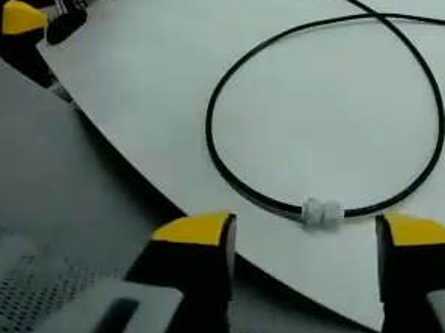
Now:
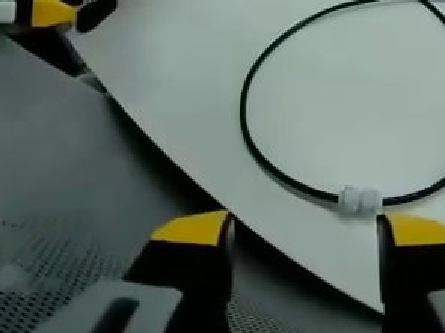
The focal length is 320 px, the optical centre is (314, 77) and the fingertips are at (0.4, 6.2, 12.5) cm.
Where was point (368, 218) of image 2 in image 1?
[332, 228]
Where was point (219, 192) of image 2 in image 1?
[186, 205]
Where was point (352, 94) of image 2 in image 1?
[314, 111]
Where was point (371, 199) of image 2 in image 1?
[334, 211]
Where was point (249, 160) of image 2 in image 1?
[215, 174]
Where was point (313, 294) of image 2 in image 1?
[280, 302]
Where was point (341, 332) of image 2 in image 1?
out of view
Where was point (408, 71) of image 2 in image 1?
[368, 90]
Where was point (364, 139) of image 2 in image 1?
[326, 153]
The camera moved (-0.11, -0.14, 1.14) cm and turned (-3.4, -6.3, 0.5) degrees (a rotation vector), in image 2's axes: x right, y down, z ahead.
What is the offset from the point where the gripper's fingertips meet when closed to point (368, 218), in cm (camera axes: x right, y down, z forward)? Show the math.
Match in image 1: (332, 228)
Lens distortion: too large to triangulate
Depth ~ 22.2 cm
Right of the camera ~ 4.1 cm
Down from the camera ~ 10.6 cm
From the fingertips = (right, down, depth) - fingertips = (4.1, 10.6, 22.2) - (0.4, 6.2, 12.5) = (3.7, 4.4, 9.7) cm
Between the fingers? no
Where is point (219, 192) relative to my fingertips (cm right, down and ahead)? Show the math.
Match in image 1: (186, 205)
Lens distortion: too large to triangulate
Depth ~ 25.3 cm
Right of the camera ~ -8.1 cm
Down from the camera ~ 9.8 cm
From the fingertips = (right, down, depth) - fingertips = (-8.1, 9.8, 25.3) - (0.4, 6.2, 12.5) = (-8.5, 3.6, 12.8) cm
Between the fingers? no
